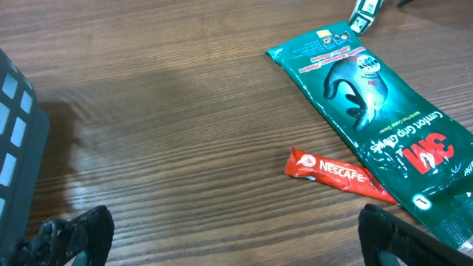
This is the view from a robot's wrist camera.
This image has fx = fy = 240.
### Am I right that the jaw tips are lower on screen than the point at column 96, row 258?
no

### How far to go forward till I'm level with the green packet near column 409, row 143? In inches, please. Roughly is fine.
6

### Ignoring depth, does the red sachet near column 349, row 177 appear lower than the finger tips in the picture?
no

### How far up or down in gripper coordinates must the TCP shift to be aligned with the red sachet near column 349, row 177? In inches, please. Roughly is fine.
down: 3

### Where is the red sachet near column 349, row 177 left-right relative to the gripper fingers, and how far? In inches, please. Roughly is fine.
right: 5

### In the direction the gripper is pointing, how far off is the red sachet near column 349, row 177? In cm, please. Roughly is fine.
13

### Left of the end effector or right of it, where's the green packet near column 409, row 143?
right

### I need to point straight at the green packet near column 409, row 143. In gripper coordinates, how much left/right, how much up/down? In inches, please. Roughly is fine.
right: 7, then down: 2

